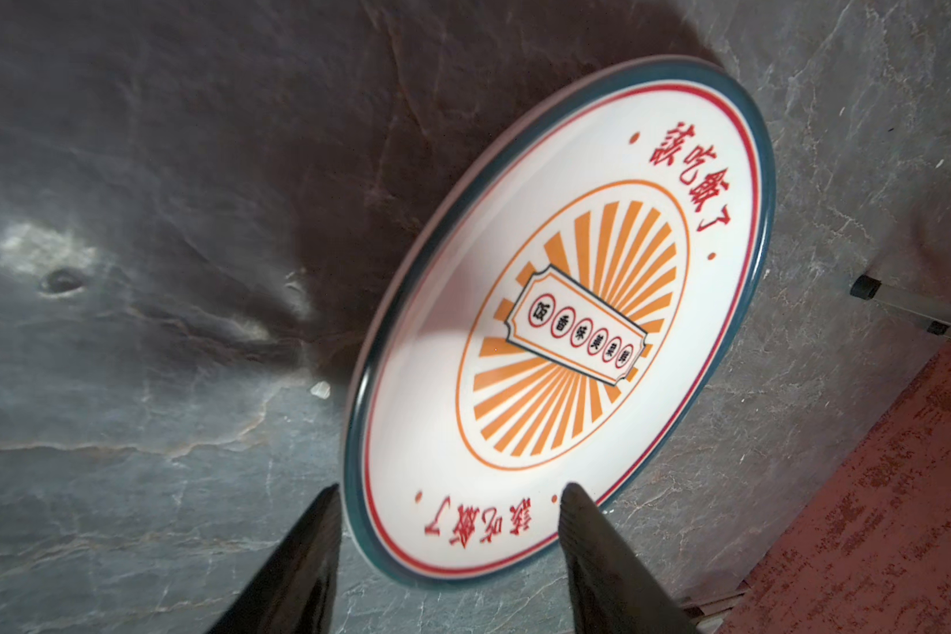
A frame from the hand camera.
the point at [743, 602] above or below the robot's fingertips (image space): below
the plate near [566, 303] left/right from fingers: right 1.5 inches
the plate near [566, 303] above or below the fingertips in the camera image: above
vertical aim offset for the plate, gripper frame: up 0.9 inches
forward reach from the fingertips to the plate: 2.1 inches
